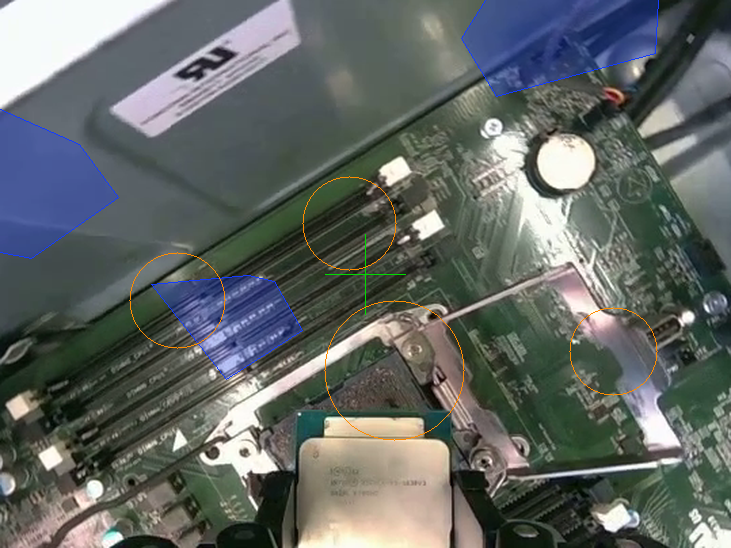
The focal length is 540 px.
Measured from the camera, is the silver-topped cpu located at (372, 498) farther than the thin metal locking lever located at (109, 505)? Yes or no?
No
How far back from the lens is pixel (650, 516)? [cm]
19.6
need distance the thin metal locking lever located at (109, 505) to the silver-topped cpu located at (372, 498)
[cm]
10.7
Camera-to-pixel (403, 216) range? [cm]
18.3
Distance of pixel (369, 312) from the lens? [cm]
19.2
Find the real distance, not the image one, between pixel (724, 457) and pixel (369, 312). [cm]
13.9
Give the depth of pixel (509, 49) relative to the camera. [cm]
18.7
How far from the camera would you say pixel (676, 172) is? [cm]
21.1
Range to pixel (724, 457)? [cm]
19.7
